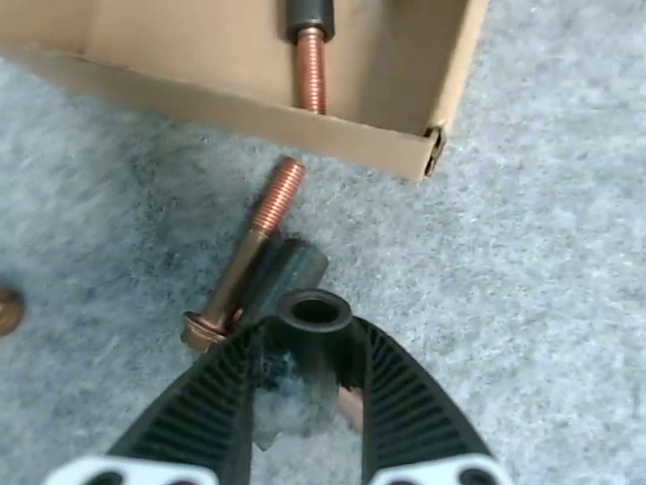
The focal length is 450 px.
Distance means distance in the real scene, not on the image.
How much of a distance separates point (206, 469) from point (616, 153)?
0.520 feet

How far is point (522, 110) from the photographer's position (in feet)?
0.529

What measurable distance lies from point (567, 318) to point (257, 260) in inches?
4.28

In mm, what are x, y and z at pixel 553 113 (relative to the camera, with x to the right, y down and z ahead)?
(77, -45, 160)

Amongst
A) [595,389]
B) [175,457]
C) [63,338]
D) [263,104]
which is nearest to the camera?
[175,457]

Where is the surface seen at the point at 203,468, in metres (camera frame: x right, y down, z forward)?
(-0.022, 0.038, 0.076)

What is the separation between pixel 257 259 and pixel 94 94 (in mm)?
89

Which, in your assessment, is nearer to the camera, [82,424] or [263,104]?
[263,104]

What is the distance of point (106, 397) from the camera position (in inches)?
6.71

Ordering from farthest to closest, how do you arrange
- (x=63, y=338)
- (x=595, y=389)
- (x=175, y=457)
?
(x=63, y=338) > (x=595, y=389) > (x=175, y=457)

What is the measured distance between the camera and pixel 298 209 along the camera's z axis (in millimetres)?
168

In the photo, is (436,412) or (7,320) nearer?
(436,412)

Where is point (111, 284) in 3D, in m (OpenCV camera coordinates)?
(-0.085, 0.016, 0.173)

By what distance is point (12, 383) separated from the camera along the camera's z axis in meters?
0.175

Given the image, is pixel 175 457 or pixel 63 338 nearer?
pixel 175 457

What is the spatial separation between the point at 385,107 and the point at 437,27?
3.4cm

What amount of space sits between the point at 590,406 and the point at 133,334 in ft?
0.535

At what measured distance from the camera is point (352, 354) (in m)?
0.118

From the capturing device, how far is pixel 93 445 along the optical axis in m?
0.170

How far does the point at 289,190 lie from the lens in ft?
0.536

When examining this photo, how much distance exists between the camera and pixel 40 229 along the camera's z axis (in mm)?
178

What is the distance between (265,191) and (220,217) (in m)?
0.020

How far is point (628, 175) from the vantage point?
15.6 cm
